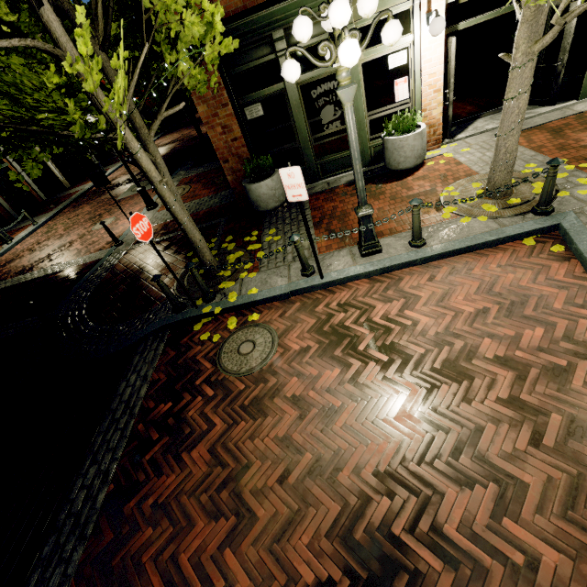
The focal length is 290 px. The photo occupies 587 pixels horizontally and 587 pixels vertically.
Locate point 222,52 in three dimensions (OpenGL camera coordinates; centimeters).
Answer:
(-112, 380, -464)

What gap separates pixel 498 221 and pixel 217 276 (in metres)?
5.36

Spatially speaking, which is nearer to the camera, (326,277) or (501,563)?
(501,563)

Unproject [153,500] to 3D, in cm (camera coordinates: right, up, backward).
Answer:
(-160, -237, -336)

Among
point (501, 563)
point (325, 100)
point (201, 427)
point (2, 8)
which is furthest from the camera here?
point (325, 100)

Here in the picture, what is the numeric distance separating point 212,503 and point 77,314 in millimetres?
6180

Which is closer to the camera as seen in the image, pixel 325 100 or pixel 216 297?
pixel 216 297

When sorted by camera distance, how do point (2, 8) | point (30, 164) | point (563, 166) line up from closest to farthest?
1. point (30, 164)
2. point (563, 166)
3. point (2, 8)

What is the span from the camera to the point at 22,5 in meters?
7.75

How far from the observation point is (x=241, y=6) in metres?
6.16

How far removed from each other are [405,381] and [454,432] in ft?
2.35

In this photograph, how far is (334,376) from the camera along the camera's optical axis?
3867mm

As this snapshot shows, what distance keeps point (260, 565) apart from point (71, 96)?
199 inches

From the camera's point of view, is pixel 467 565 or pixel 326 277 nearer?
pixel 467 565

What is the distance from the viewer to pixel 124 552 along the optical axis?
3053mm

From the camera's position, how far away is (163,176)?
17.6 feet

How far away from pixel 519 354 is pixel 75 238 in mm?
14865

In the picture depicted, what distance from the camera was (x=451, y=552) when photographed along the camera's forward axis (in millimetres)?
2369

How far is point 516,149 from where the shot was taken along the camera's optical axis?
4.94m

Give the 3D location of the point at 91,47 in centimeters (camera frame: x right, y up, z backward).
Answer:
(-213, 259, -309)

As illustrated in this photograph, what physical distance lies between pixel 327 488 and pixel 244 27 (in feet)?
27.2

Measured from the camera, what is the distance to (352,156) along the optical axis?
434 cm

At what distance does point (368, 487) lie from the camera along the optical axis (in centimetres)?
286
